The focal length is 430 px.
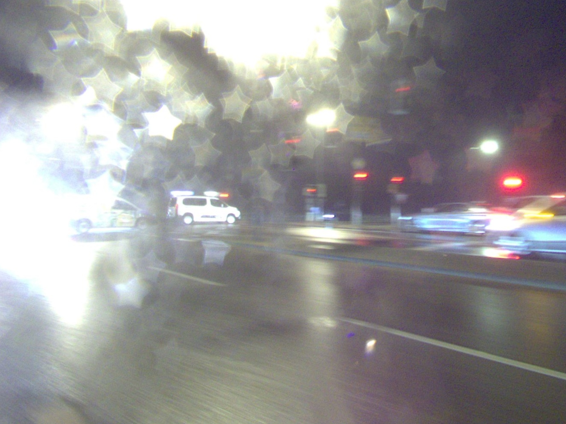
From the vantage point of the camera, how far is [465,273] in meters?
7.72

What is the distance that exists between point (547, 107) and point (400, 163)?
41.6 feet

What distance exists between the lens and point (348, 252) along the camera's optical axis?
34.3 ft

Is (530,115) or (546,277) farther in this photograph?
(530,115)

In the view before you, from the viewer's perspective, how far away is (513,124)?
109 ft

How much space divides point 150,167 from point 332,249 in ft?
148

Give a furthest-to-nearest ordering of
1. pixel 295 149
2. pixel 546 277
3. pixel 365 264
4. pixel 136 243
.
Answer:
pixel 136 243 > pixel 295 149 > pixel 365 264 > pixel 546 277

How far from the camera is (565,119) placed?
38.0 metres

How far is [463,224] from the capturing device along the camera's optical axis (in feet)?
57.8

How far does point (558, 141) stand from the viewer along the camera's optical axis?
101 ft

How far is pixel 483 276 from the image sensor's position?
7441 millimetres

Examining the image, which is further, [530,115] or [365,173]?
[530,115]

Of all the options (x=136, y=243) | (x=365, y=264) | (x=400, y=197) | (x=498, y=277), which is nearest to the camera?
(x=498, y=277)

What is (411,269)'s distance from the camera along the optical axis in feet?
27.8

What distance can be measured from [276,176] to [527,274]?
7.91m

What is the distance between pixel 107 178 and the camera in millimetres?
67096

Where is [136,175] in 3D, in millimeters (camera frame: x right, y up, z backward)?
(-17908, 4350, -53293)

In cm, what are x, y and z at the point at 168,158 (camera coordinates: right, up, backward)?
(-1396, 639, -5269)

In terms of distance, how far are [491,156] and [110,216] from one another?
2417 centimetres

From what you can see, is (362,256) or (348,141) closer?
(362,256)

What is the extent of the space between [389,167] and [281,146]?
52.3ft

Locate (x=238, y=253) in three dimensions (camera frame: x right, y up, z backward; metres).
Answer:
(-1.20, -1.10, -11.74)

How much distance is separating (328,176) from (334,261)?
1837 cm
